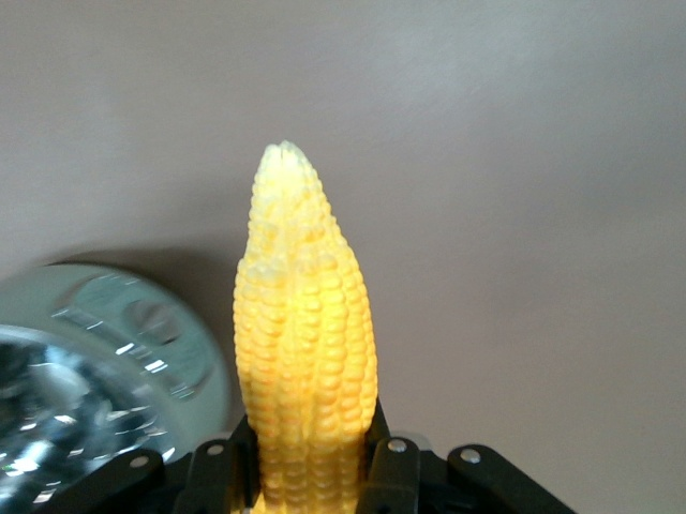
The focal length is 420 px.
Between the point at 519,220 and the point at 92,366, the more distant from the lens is the point at 519,220.
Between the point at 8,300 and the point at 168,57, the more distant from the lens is the point at 168,57.
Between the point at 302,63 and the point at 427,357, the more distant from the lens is the point at 427,357.
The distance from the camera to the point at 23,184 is 35 cm.
